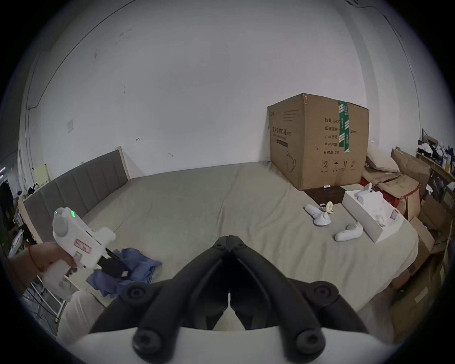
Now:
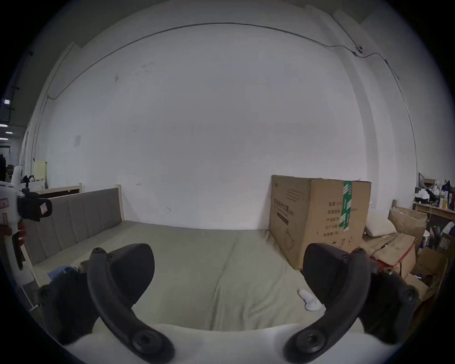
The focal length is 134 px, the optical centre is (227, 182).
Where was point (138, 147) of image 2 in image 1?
[130, 105]
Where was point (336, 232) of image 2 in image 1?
[337, 152]
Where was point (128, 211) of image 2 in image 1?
[133, 169]
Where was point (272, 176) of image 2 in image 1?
[268, 107]
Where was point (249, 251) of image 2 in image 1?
[252, 178]
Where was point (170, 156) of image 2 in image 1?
[163, 104]
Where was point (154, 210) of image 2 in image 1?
[157, 159]
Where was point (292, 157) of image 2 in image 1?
[287, 89]
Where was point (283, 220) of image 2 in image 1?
[283, 145]
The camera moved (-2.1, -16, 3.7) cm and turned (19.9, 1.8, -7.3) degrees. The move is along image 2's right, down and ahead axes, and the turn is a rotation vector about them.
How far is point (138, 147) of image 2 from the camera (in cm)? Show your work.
In image 1: (130, 105)
Lens distortion: too large to triangulate
Estimated depth ≈ 111.7 cm
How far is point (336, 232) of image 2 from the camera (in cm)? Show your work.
In image 1: (337, 152)
Lens distortion: too large to triangulate
Estimated depth ≈ 53.8 cm
